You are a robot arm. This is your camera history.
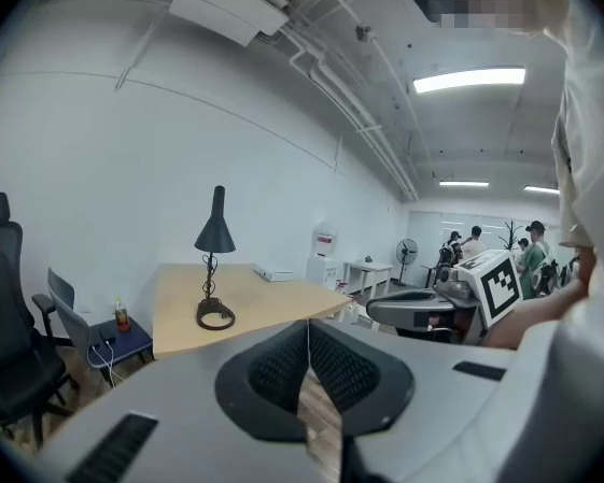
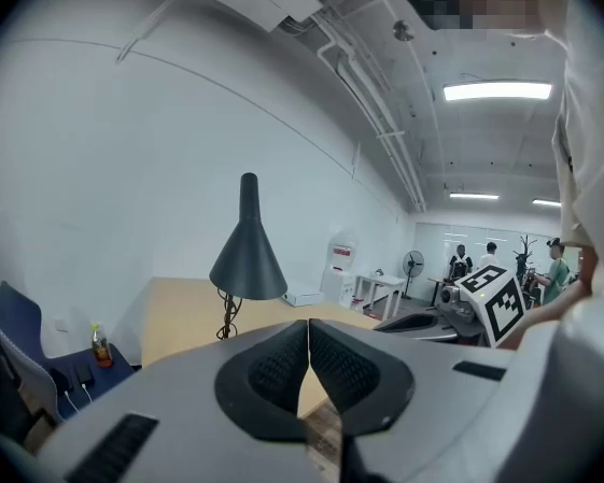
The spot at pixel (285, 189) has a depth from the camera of 1.4 m.
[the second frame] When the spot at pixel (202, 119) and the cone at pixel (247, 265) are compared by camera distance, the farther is the spot at pixel (202, 119).
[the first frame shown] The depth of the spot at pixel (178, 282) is 0.8 m.
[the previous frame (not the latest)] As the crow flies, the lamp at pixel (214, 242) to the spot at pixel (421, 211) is 5.6 m.
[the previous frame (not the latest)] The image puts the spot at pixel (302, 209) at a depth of 1.9 m.
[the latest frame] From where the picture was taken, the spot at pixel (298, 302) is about 0.9 m away.
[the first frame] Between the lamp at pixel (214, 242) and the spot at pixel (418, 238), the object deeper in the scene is the spot at pixel (418, 238).
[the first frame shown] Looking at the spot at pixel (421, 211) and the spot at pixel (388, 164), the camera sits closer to the spot at pixel (388, 164).
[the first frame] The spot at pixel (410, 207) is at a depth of 4.6 m.
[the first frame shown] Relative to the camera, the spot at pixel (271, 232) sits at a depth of 1.7 m.
